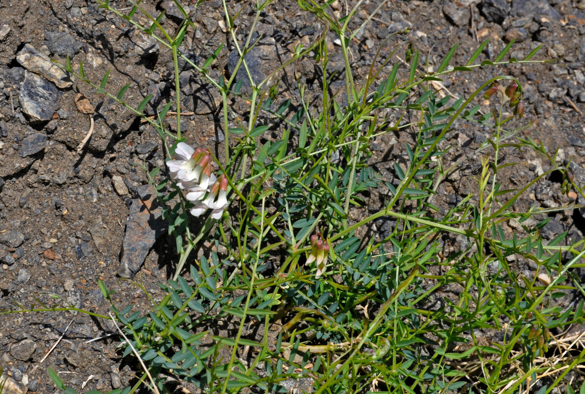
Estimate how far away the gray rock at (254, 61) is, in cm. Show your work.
Opposite edges: (228, 70), (276, 52)
Actual size ≈ 2.5 cm
Size in pixels = √((276 − 228)² + (70 − 52)²) = 51 px
Focal length ≈ 1830 px
Distance from the camera = focal length × actual size / size in pixels = 1830 × 2.5 / 51 = 89.7 cm
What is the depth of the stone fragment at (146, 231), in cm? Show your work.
Opposite edges: (152, 185), (128, 278)
Actual size ≈ 4.4 cm
Size in pixels = √((152 − 128)² + (278 − 185)²) = 96 px
Distance from the camera = focal length × actual size / size in pixels = 1830 × 4.4 / 96 = 83.9 cm
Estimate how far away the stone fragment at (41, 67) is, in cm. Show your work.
Opposite edges: (19, 51), (70, 86)
Actual size ≈ 2.8 cm
Size in pixels = √((70 − 19)² + (86 − 51)²) = 62 px
Distance from the camera = focal length × actual size / size in pixels = 1830 × 2.8 / 62 = 82.6 cm
